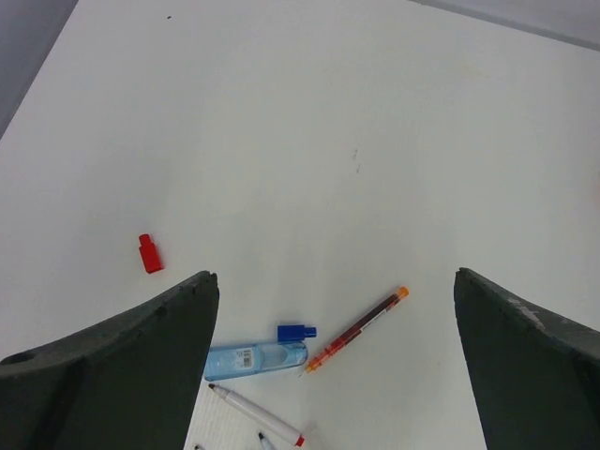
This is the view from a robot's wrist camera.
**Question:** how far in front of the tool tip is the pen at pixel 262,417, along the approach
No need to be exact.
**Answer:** 6 mm.

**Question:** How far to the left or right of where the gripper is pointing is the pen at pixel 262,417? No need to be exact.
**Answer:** Left by 60 mm.

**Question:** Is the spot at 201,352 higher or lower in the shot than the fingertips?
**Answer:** Lower.

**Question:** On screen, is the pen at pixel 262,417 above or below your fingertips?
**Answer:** Below.

